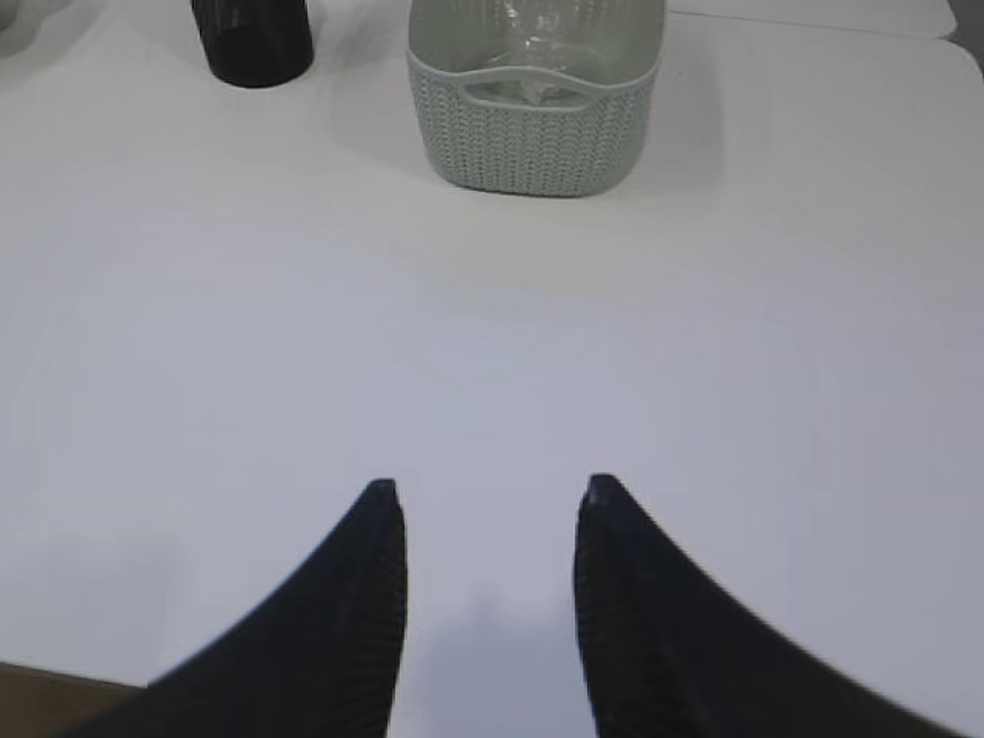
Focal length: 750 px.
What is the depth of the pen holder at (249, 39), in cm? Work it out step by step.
True span ≈ 7.6 cm
Opposite edges: (203, 44), (311, 44)
Apparent span = 311 − 203 = 108 px
Depth = focal length × true span ÷ apparent span = 750 × 7.6 ÷ 108 = 52.8 cm
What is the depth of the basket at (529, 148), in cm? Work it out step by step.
True span ≈ 13.8 cm
Opposite edges: (414, 99), (651, 99)
Apparent span = 651 − 414 = 237 px
Depth = focal length × true span ÷ apparent span = 750 × 13.8 ÷ 237 = 43.7 cm
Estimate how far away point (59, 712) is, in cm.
30.4
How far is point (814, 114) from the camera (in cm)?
55.4
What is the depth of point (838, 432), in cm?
38.9
